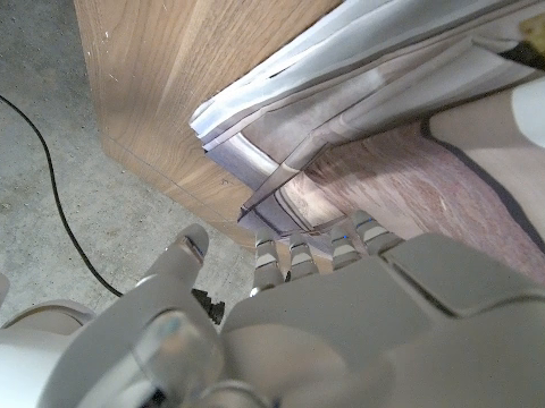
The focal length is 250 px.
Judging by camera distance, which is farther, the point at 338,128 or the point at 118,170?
the point at 118,170

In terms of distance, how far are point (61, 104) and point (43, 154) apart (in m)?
0.16

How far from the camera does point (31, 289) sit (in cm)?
72.4

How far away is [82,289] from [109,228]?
0.20 meters

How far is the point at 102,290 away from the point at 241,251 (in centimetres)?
50.5

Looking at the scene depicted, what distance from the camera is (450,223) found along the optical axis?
25.1 cm

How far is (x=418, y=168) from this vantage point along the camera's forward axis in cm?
21.6

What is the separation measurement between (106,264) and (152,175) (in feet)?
1.11

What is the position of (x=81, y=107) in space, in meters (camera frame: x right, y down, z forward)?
(-0.628, -0.292, 0.813)

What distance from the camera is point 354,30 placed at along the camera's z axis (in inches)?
6.15

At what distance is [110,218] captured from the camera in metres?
0.84

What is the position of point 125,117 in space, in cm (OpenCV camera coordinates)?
(-26.9, -14.5, 45.6)

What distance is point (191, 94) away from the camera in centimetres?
29.7

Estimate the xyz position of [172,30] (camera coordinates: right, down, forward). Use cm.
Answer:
(-9.0, -14.3, 22.6)

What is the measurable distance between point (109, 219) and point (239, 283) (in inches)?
20.78

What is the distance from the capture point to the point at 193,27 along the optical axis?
0.21m

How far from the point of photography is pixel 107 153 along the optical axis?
2.661 ft

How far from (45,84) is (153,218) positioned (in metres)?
0.49

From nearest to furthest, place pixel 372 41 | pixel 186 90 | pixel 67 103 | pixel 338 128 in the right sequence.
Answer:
pixel 372 41, pixel 338 128, pixel 186 90, pixel 67 103

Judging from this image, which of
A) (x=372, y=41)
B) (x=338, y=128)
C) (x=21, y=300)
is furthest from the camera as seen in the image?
(x=21, y=300)

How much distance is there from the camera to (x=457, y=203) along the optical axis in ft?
0.74

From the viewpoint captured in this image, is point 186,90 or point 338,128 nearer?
point 338,128

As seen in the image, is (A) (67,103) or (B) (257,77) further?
(A) (67,103)
